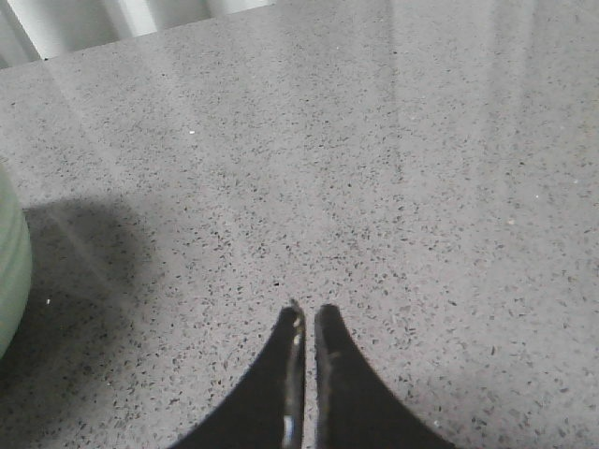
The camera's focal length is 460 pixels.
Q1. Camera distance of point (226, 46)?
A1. 0.496 m.

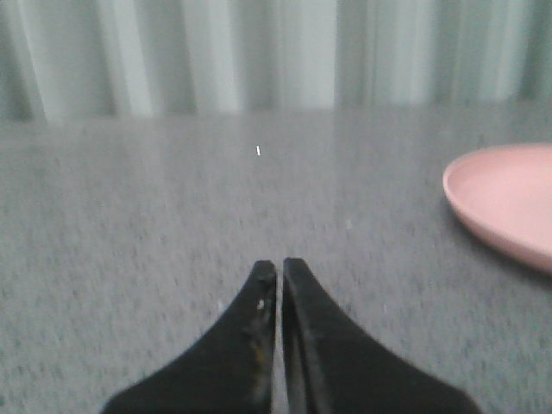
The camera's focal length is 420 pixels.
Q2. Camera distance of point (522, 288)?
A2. 0.241 m.

